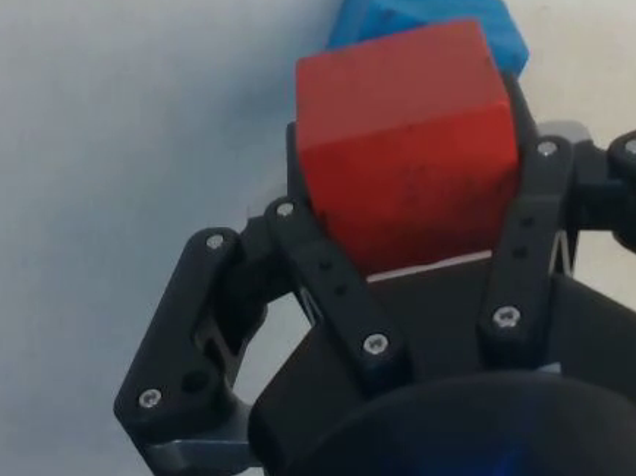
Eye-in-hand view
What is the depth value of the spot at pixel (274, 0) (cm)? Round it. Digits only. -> 30
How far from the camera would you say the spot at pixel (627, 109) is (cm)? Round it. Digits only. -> 32
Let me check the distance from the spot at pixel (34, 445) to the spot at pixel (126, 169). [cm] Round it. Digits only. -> 16
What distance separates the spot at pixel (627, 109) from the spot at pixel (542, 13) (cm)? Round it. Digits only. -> 5
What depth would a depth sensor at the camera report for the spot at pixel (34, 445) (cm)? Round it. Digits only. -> 42
